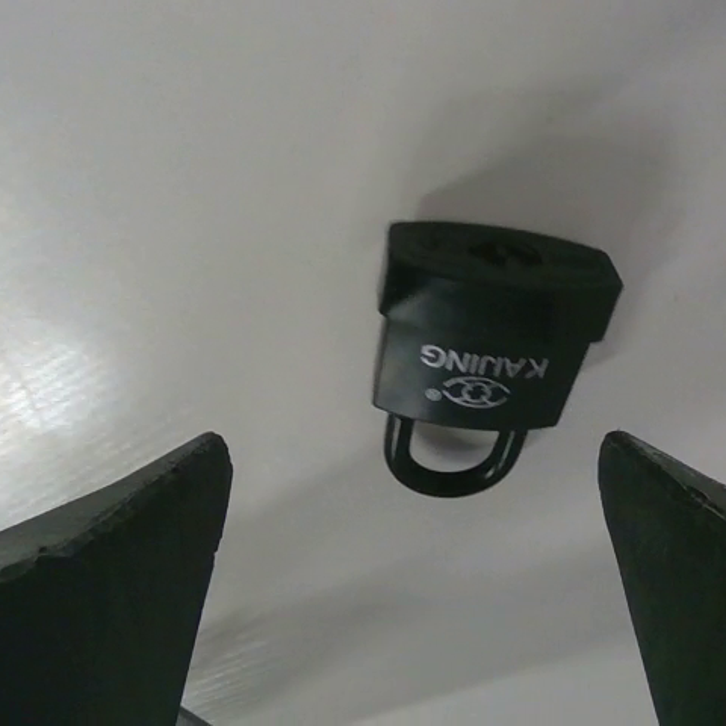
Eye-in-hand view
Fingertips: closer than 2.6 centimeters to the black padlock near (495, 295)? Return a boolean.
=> false
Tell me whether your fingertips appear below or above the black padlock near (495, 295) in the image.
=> below
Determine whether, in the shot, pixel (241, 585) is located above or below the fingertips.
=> below
